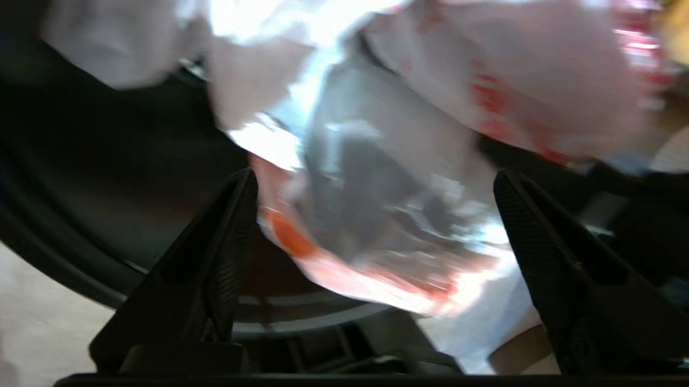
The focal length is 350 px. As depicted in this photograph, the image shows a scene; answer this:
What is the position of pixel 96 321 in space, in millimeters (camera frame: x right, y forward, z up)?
(-344, 478, -169)

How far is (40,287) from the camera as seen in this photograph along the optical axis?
1.364 ft

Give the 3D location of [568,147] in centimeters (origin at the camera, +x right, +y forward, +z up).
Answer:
(10.6, 16.6, 2.5)

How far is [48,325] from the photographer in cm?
45.4

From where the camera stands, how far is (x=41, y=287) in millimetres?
416

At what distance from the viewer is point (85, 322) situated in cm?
47.3

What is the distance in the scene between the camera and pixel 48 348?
0.48m

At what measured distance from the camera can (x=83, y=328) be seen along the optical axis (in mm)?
479

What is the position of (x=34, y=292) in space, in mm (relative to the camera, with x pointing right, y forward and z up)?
(-373, 416, -112)

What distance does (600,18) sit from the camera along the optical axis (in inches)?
5.32

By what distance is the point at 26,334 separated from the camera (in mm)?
452

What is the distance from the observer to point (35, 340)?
46.3cm
